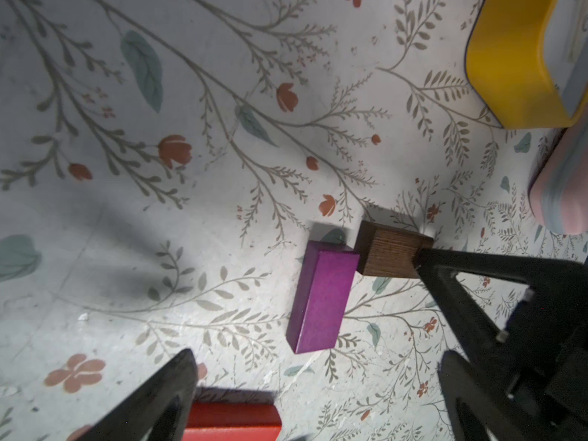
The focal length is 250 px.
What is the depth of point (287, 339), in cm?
14.7
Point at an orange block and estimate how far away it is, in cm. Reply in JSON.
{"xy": [218, 423], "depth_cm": 12.6}
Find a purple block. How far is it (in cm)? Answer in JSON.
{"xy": [331, 261], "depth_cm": 13.4}
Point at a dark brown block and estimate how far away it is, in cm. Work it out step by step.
Location: (388, 245)
Edges: (387, 276), (397, 228)
Apparent span = sqrt((397 - 387)**2 + (276 - 228)**2) = 49 px
Physical span ~ 3.0 cm
Depth = focal length * physical span / apparent span = 250 * 3.0 / 49 = 15.3 cm
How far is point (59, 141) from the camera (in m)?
0.082
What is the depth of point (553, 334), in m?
0.102
